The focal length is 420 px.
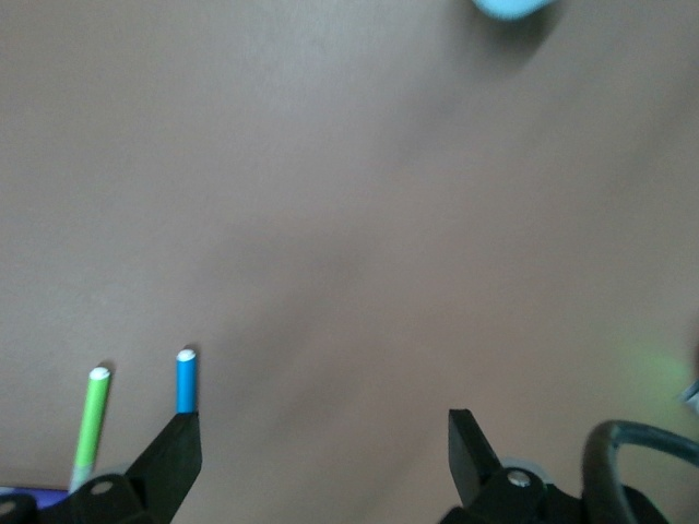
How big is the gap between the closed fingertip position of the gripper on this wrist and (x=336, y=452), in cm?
30.5

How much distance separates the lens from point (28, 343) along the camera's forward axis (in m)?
0.36

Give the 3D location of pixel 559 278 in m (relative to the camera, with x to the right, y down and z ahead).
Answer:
(0.210, 0.015, 0.426)

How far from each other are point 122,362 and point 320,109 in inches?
11.26

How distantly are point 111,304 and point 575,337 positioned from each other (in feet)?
1.50

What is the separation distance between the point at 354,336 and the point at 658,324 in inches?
13.25

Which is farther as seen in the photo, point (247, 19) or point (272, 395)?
point (272, 395)

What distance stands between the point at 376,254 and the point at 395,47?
0.583 feet

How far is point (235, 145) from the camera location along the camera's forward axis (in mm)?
351

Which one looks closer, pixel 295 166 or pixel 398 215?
pixel 295 166

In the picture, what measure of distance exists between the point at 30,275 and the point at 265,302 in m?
0.20

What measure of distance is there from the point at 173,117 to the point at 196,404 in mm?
260

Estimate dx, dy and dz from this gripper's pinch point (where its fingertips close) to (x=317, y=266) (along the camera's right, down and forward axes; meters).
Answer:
(-0.021, -0.057, 0.222)

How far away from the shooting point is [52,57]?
12.48 inches

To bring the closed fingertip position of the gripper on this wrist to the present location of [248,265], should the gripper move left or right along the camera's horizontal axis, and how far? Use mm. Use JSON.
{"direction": "left", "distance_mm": 82}

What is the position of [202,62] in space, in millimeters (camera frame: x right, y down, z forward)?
(-119, -160, 333)

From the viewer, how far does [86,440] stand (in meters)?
0.38

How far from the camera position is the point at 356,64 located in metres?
0.35

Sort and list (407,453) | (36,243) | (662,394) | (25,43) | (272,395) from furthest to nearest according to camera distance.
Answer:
(662,394) → (407,453) → (272,395) → (36,243) → (25,43)

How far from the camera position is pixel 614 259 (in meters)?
0.43

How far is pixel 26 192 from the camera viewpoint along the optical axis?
13.25 inches

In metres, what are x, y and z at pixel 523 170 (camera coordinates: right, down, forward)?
(0.160, -0.087, 0.393)

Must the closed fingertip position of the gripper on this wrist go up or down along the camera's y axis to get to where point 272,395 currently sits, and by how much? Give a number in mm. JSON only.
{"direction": "down", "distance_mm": 69}

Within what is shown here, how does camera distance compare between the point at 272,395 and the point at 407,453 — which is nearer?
the point at 272,395

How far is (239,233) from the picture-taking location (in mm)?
369

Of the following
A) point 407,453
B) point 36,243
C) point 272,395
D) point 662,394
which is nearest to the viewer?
point 36,243

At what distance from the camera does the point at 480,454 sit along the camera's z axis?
0.12 metres
